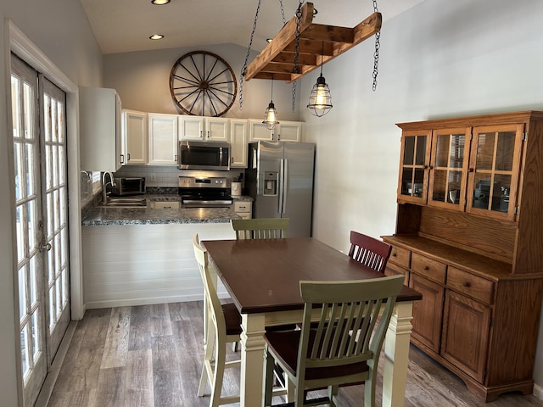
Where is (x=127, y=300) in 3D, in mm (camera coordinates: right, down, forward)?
(-1375, 929, 3943)

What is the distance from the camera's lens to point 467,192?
2.82m

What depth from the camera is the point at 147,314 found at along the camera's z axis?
12.4ft

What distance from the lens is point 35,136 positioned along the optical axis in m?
2.42

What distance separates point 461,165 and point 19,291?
9.18ft

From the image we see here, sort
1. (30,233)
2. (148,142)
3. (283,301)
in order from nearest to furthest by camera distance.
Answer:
(283,301) < (30,233) < (148,142)

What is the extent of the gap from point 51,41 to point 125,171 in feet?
12.1

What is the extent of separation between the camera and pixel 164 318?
146 inches

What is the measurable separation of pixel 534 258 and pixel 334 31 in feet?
6.06

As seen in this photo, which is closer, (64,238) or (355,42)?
(355,42)

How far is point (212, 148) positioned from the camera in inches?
236

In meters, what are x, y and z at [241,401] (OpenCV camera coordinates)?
(-0.14, 0.93, 1.93)

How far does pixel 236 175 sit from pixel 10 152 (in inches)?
190

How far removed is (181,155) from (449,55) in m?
3.76

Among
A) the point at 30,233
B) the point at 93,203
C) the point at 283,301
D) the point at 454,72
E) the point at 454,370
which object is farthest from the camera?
the point at 93,203

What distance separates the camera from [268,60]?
9.31 feet

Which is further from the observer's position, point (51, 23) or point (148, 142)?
point (148, 142)

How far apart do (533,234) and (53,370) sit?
3.19 meters

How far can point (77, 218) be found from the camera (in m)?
3.46

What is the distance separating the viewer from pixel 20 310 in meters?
2.19

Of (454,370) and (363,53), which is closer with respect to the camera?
(454,370)

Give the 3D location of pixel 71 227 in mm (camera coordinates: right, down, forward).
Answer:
(-1668, 202, 3443)

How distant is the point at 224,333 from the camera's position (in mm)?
2119
